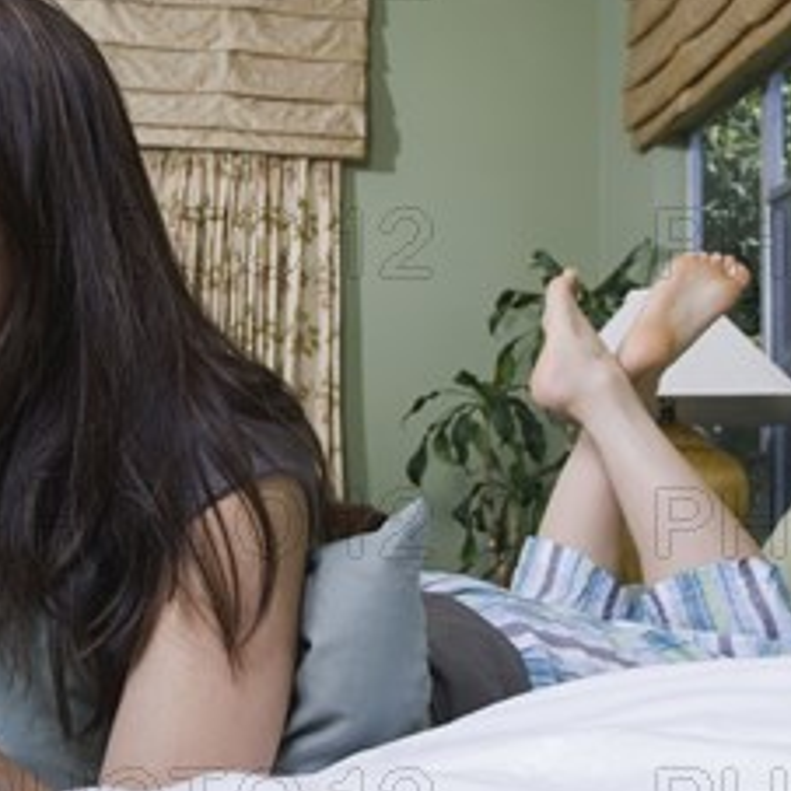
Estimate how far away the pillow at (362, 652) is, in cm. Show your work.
Endpoints: (423, 500), (278, 773)
Actual size ≈ 18.3 cm
Apparent size = √((423 - 278)² + (773 - 500)²) = 309 px
Focal length ≈ 1570 px
Depth = focal length · actual size / apparent size = 1570 · 18.3 / 309 = 93.0 cm
